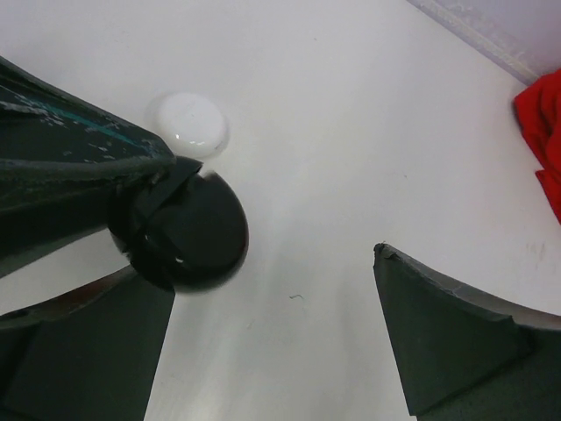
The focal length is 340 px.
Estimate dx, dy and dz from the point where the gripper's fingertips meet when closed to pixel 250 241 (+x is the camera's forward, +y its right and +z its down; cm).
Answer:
(8.9, -1.9, 0.4)

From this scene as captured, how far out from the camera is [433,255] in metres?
0.29

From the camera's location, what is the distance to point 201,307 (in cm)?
21.2

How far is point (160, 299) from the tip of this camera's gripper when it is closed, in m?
0.05

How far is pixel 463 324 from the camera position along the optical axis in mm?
78

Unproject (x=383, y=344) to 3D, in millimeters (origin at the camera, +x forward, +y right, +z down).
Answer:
(246, 74, 96)

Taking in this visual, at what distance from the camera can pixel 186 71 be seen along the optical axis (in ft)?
0.88

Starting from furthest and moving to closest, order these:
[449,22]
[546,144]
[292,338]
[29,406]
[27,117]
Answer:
1. [449,22]
2. [546,144]
3. [292,338]
4. [27,117]
5. [29,406]

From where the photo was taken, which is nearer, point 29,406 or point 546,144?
point 29,406

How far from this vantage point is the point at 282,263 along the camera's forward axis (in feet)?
0.79

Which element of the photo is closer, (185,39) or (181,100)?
(181,100)

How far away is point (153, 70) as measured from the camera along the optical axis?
10.16 inches

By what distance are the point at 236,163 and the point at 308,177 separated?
59 mm

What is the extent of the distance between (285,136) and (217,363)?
0.17 m

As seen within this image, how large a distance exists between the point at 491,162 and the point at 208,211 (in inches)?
13.82

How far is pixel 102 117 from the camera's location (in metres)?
0.10

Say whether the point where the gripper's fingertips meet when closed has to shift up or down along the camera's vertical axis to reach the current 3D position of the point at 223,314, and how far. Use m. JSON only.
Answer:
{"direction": "down", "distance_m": 0.048}

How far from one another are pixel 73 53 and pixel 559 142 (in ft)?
1.51

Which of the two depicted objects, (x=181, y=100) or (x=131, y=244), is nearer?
(x=131, y=244)

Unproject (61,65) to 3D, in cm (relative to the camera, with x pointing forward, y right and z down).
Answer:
(23.5, -15.2, -10.1)

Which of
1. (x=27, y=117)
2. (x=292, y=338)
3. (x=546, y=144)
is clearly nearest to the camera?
(x=27, y=117)

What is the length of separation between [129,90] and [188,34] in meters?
0.08

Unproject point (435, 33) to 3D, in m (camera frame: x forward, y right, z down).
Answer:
(0.407, 0.186, -0.214)

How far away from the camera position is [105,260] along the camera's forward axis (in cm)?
20.3

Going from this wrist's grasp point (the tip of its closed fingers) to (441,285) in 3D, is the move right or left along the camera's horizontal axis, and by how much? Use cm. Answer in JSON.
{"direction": "right", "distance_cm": 4.7}

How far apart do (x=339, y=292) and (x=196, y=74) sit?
201 millimetres

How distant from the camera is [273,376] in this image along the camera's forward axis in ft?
0.70
